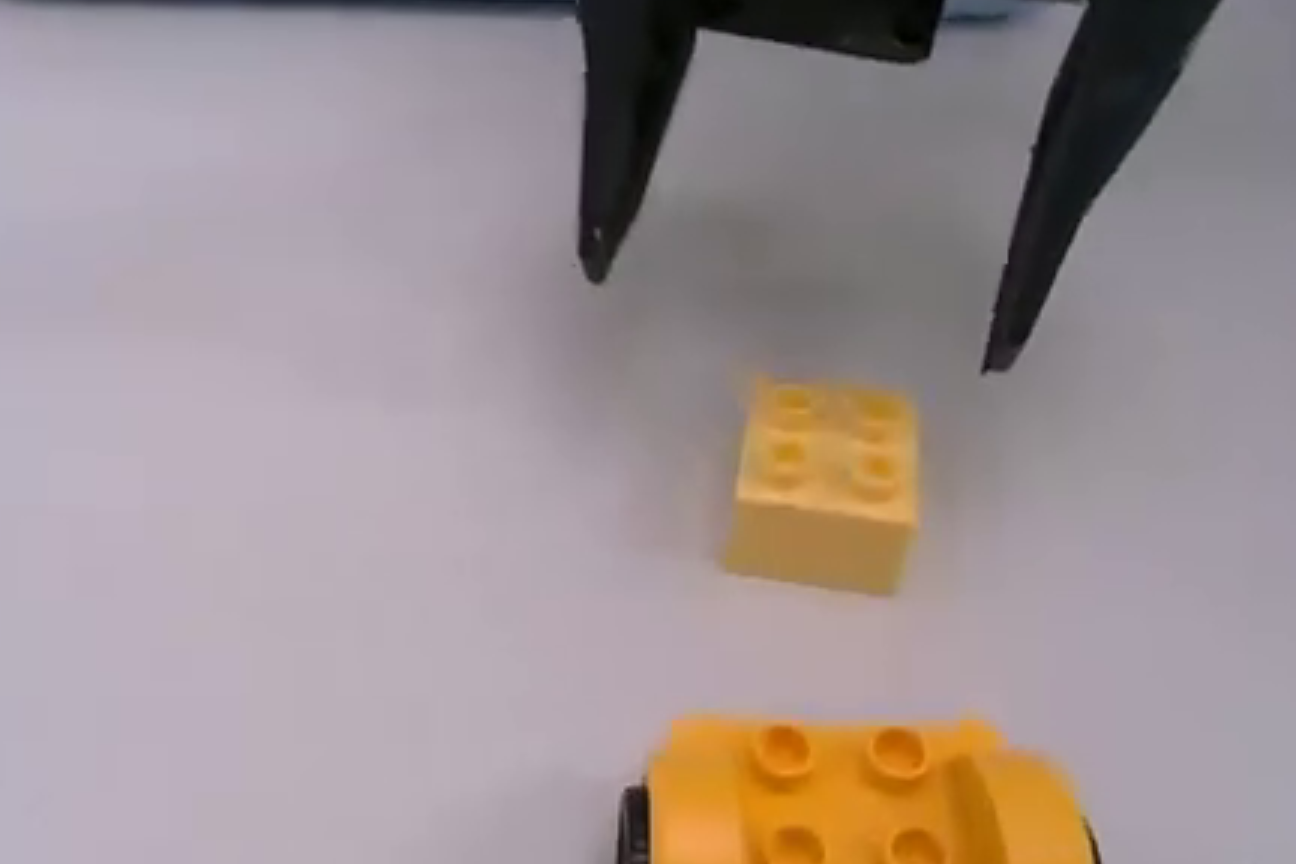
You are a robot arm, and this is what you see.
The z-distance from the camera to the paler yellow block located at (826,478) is 8 inches.
